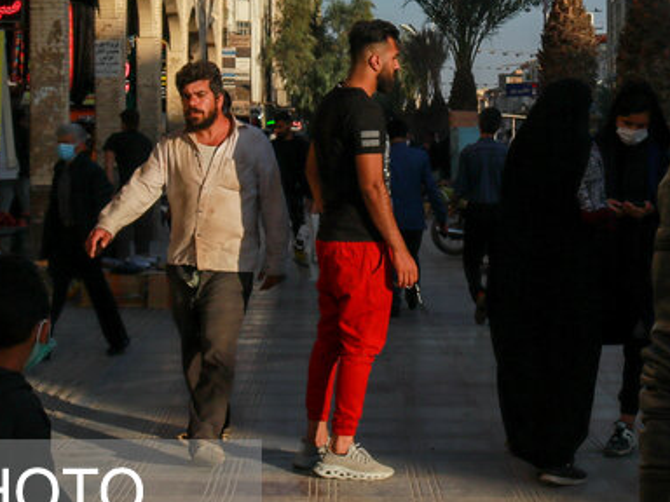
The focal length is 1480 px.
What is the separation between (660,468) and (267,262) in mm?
5427

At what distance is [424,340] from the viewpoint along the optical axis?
1193cm

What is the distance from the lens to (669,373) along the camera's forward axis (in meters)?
1.97

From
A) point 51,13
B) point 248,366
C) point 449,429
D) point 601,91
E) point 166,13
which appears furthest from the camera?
point 601,91

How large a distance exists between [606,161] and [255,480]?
89.1 inches

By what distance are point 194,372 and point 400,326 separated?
18.8 feet

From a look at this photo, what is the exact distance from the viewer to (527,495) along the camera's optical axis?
6.57 m

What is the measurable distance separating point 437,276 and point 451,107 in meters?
24.5

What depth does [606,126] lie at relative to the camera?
288 inches

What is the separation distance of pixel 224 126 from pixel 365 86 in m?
0.80

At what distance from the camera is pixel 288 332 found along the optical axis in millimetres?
12476

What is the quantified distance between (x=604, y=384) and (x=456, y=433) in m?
2.05

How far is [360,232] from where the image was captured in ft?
22.6

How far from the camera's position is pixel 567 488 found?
667 cm

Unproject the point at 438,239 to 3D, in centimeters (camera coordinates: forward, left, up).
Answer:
(1944, -136, 15)

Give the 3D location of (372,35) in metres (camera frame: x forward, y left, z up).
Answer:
(7.05, -0.18, 1.02)

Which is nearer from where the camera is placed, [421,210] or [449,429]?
[449,429]

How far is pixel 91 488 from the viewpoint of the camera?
6.67 metres

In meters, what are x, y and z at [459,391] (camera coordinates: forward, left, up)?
(9.45, -0.79, -0.89)

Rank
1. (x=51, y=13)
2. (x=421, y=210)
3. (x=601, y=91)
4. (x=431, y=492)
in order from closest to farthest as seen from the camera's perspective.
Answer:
(x=431, y=492) < (x=421, y=210) < (x=51, y=13) < (x=601, y=91)

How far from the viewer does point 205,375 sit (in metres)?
7.21

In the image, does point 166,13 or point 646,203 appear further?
point 166,13

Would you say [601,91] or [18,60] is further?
[601,91]
